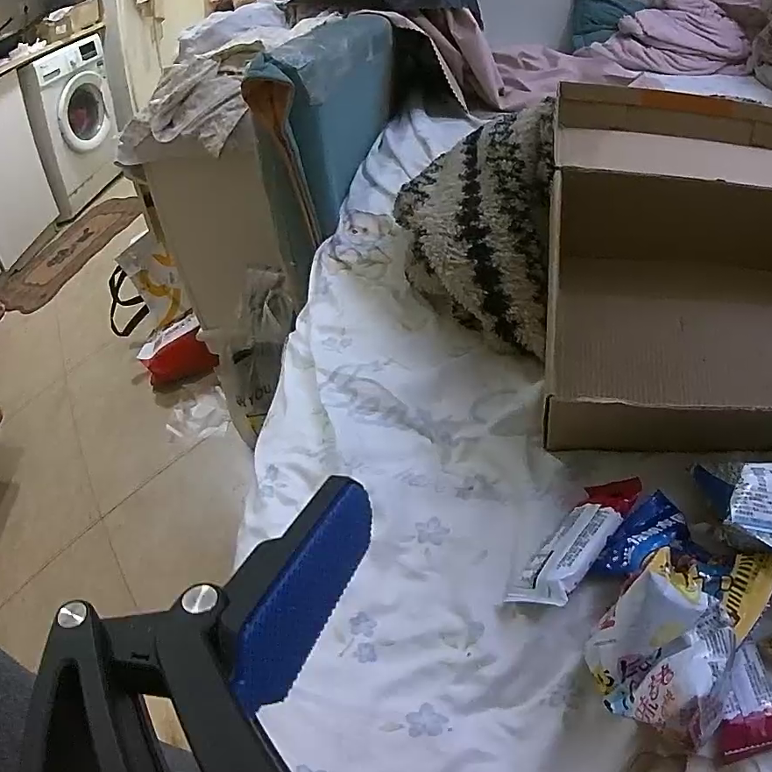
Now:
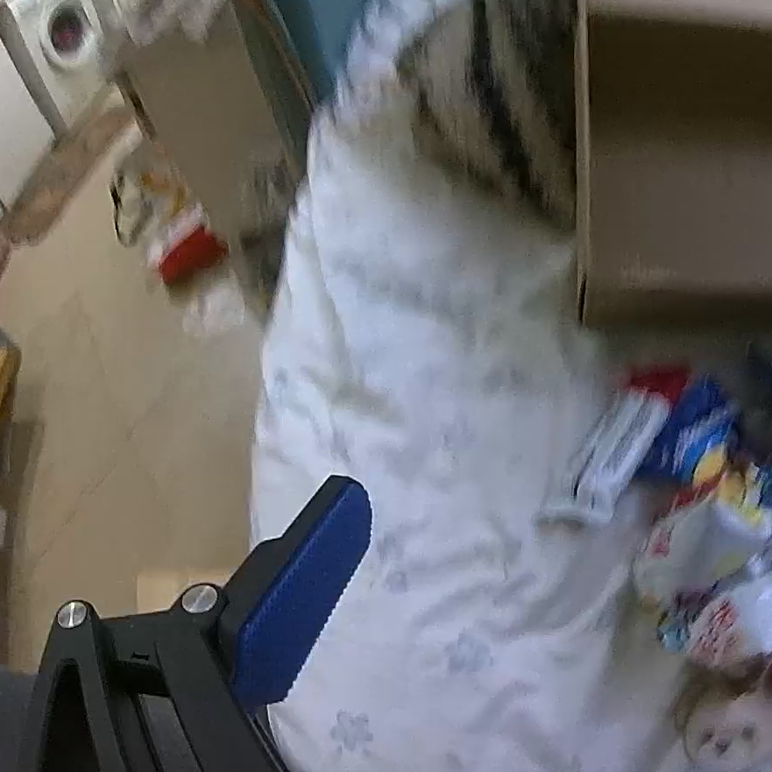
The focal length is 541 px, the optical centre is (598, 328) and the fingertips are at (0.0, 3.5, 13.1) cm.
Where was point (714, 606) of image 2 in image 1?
[655, 671]
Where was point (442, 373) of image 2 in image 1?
[420, 480]
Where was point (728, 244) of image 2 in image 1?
[679, 378]
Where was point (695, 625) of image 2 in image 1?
[639, 689]
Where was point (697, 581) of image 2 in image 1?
[639, 648]
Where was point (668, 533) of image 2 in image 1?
[614, 609]
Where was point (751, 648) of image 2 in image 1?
[689, 699]
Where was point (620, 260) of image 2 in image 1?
[581, 385]
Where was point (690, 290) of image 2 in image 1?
[640, 406]
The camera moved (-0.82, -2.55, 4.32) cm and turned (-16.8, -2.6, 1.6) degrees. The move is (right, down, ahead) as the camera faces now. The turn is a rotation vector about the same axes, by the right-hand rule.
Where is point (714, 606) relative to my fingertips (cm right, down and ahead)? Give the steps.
Match in image 1: (655, 671)
Lens distortion: too large to triangulate
Depth by eye ≈ 18.8 cm
Right of the camera ≈ 4.6 cm
Down from the camera ≈ 10.9 cm
Offset = (right, down, depth) - fingertips = (4.6, 10.9, 18.8) - (0.0, 3.5, 13.1) = (4.6, 7.4, 5.7) cm
Would closing now pinch that exact spot? no
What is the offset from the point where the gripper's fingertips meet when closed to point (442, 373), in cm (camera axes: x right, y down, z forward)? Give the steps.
Match in image 1: (420, 480)
Lens distortion: too large to triangulate
Depth by eye ≈ 31.4 cm
Right of the camera ≈ -9.3 cm
Down from the camera ≈ 2.7 cm
Offset = (right, down, depth) - fingertips = (-9.3, 2.7, 31.4) - (0.0, 3.5, 13.1) = (-9.3, -0.8, 18.3) cm
Would closing now pinch that exact spot? no
